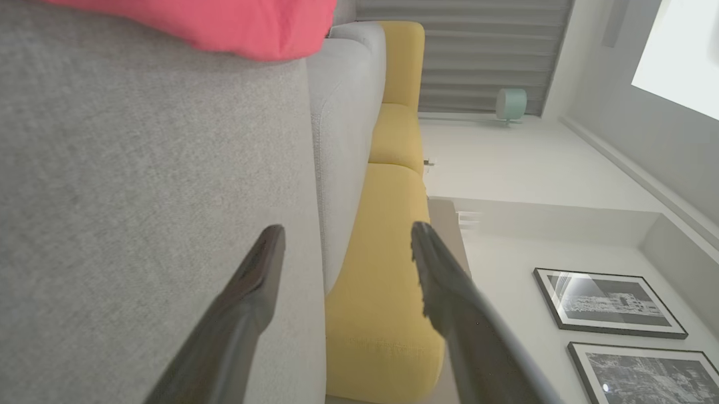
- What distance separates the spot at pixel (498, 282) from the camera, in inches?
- 74.8in.
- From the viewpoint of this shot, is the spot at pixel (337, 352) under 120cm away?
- Yes.
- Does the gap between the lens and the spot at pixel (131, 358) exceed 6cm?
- Yes.
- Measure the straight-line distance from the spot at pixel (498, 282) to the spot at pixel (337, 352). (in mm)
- 1326mm.
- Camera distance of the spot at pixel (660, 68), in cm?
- 236.9cm.
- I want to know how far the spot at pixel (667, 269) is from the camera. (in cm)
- 197.4cm.
